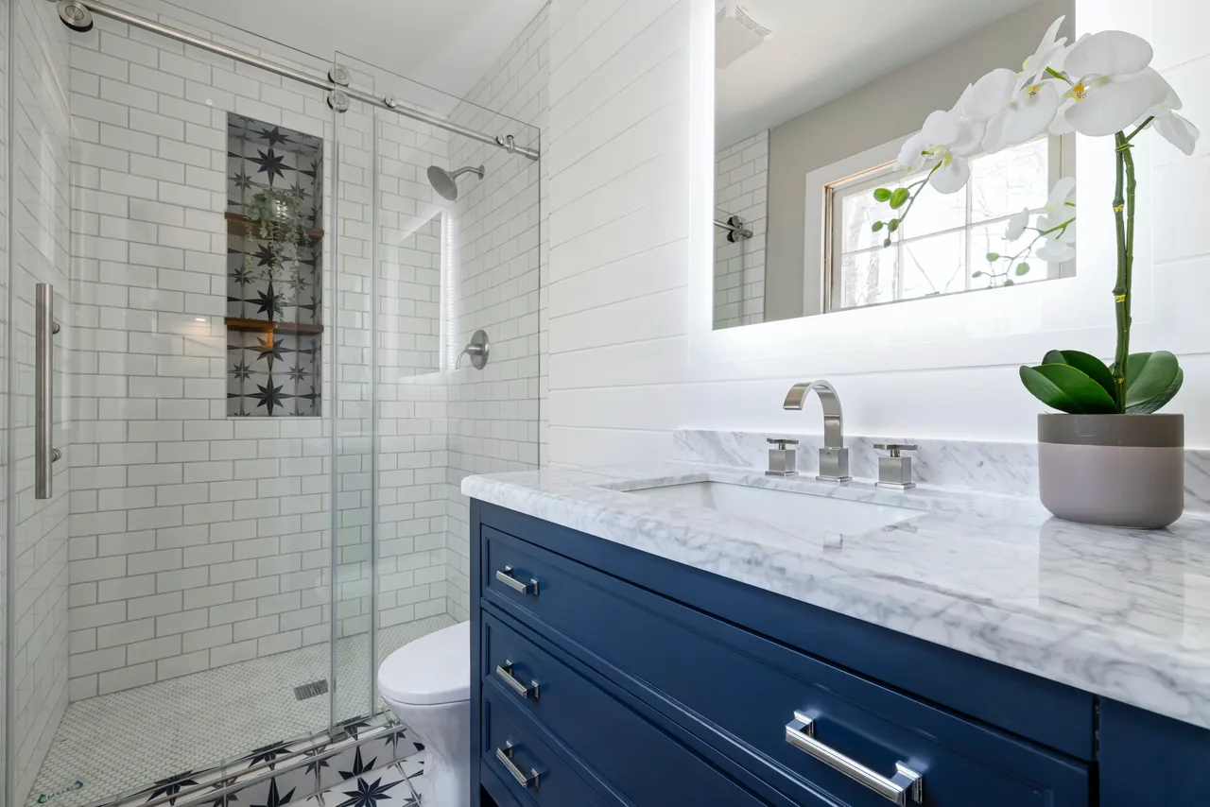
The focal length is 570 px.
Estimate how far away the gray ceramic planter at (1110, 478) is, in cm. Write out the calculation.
Edges: (1038, 470), (1184, 470)
True size ≈ 17.1 cm
Size in the image = 1184 − 1038 = 146 px
Depth = focal length × true size / size in the image = 570 × 17.1 / 146 = 66.8 cm
